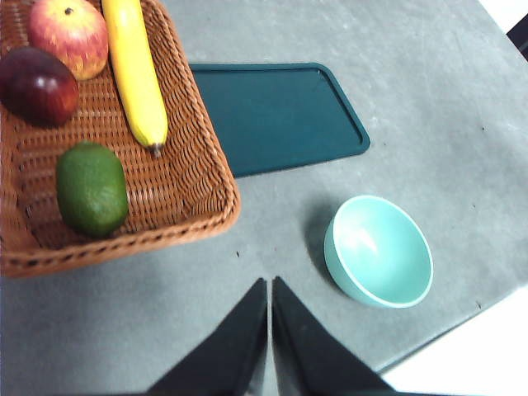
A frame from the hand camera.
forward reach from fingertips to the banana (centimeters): 29.3
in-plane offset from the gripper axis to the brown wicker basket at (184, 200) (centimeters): 8.6 to the left and 6.1 down
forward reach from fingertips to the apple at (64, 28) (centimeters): 26.1
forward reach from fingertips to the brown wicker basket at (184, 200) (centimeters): 24.4
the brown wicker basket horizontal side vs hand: left
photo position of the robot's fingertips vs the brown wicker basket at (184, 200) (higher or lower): lower
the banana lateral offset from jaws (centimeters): 13.9 to the left
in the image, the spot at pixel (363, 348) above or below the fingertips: below
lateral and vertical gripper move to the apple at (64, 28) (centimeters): 18.4 to the left and 9.6 up
